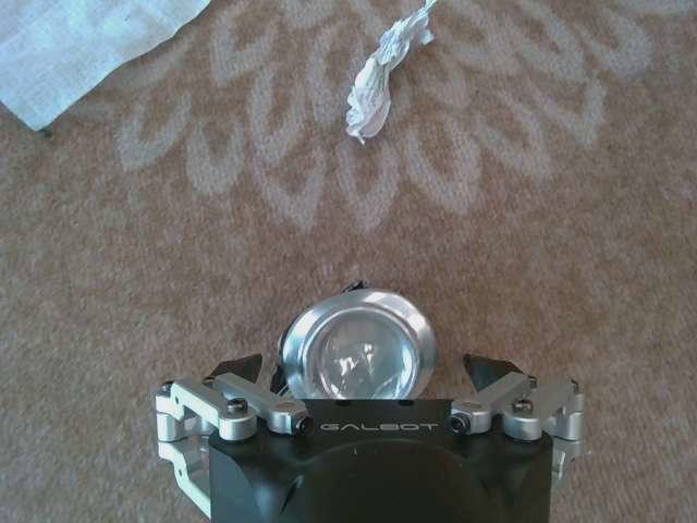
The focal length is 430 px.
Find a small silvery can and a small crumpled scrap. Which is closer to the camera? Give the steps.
Small silvery can: at (361, 351), depth ~ 18.9 cm
Small crumpled scrap: at (382, 76), depth ~ 24.2 cm
Compare the depths: 18.9 < 24.2
Closer to the camera: small silvery can
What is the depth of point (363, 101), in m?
0.233
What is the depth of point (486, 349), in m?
0.225
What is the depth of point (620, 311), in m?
0.227
